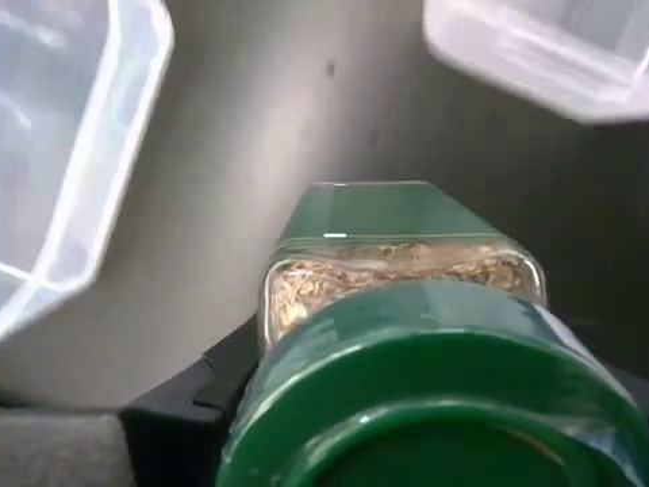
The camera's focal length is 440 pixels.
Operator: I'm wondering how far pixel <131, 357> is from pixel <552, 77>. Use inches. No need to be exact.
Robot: About 12 in
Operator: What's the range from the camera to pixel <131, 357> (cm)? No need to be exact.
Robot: About 28 cm
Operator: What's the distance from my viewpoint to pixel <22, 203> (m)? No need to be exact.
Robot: About 0.27 m
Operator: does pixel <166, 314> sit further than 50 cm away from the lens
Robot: No
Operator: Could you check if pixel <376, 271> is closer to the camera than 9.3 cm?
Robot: Yes
